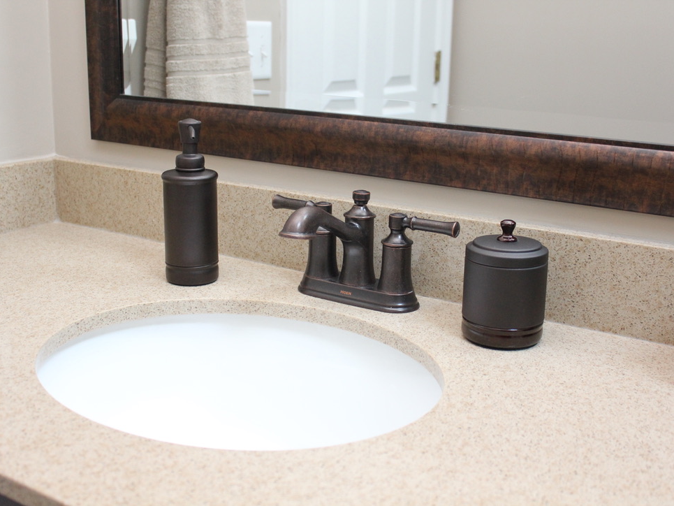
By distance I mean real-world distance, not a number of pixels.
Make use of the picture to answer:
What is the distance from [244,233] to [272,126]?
0.62ft

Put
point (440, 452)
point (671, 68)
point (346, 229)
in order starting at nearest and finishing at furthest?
point (440, 452) < point (671, 68) < point (346, 229)

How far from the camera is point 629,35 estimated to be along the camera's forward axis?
0.87 meters

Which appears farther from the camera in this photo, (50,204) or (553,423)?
(50,204)

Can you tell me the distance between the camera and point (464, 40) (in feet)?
3.14

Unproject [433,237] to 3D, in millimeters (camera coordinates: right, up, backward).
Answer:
(137, 22, -1034)

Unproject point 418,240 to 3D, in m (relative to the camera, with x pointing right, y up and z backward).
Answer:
(0.12, 0.02, -1.05)

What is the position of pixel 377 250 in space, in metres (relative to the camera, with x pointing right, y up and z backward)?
(0.06, 0.00, -1.08)

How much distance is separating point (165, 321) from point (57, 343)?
158mm

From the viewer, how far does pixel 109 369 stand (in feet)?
3.27

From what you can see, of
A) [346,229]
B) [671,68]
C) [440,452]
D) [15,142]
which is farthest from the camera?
[15,142]

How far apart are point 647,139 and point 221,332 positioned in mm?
624

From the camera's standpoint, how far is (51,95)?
1.38 m

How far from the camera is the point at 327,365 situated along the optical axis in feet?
3.29

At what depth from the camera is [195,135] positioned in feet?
3.44

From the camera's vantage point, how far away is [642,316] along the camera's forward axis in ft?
3.03

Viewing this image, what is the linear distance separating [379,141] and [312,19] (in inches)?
8.7

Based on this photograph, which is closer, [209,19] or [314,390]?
[314,390]

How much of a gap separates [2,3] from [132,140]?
0.32 metres

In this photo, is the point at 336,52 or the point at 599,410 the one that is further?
the point at 336,52

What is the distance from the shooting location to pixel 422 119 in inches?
39.8

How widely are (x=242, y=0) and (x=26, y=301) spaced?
56 cm

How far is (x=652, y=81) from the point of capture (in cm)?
86
